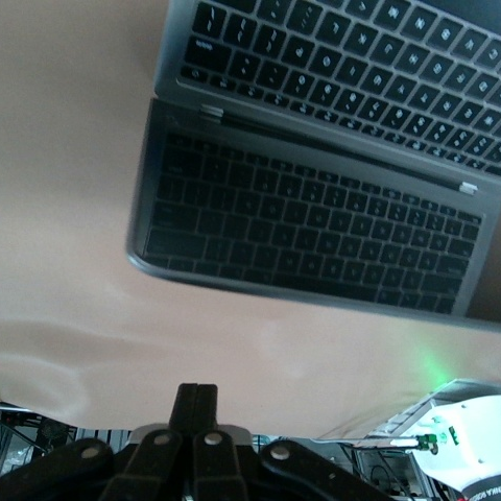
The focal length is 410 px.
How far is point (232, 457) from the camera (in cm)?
10.8
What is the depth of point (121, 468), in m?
0.11
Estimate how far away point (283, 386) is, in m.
0.57
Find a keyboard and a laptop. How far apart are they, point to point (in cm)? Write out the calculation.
Keyboard: pixel (245, 216), depth ≈ 27.7 cm
Laptop: pixel (338, 146), depth ≈ 29.8 cm
Difference in the image plane ≈ 8.8 cm
Depth difference = 29.8 - 27.7 = 2.1 cm
Straight-line distance = √(difference in the image plane² + depth difference²) = √(8.8² + 2.1²) = 9.0 cm
